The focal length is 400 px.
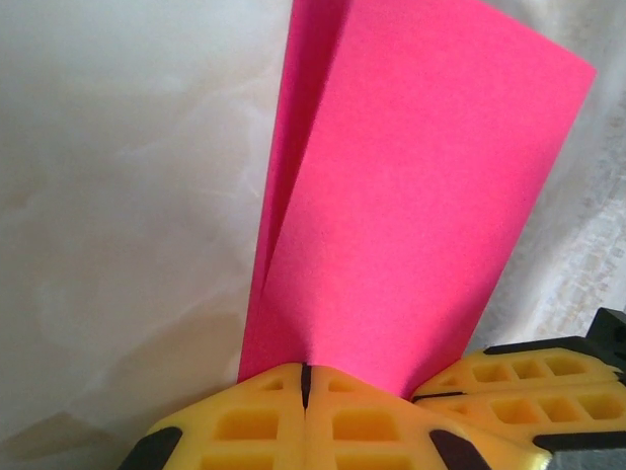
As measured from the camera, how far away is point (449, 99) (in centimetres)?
9.2

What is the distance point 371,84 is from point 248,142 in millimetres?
28

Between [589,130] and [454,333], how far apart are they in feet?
0.360

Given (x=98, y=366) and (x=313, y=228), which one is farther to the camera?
(x=313, y=228)

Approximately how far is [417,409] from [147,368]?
0.155ft

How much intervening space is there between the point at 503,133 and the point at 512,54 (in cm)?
2.2

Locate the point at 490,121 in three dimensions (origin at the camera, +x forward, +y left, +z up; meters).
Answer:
(0.105, -0.046, 0.030)

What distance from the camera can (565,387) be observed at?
120 millimetres

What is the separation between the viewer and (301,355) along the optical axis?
91mm

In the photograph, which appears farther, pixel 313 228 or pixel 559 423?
pixel 559 423

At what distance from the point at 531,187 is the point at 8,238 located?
142 mm

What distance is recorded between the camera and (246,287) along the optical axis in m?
0.074

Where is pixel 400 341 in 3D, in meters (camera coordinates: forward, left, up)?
(0.121, -0.027, -0.032)

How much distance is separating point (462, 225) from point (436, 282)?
0.062ft

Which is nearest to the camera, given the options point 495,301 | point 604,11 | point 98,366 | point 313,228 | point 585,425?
point 98,366

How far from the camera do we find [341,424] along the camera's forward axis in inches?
2.77

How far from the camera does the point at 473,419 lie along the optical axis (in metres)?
0.115

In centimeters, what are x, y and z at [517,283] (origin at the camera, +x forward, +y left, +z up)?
(18.1, -9.2, -2.2)

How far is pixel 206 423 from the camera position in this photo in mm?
64

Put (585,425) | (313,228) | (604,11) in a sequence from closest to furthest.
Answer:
(313,228) → (585,425) → (604,11)

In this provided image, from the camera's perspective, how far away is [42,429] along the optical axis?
5.6 cm

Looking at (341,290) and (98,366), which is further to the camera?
(341,290)

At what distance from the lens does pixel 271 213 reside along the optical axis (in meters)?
0.071
